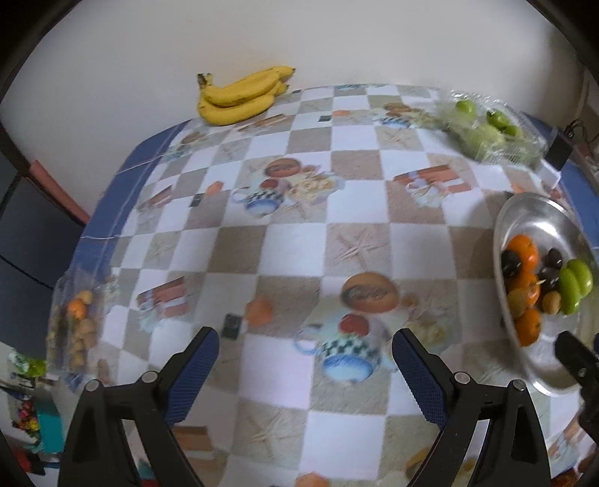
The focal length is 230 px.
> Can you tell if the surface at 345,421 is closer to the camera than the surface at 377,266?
yes
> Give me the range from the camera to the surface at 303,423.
6.5 in
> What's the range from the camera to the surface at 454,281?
7.4 in
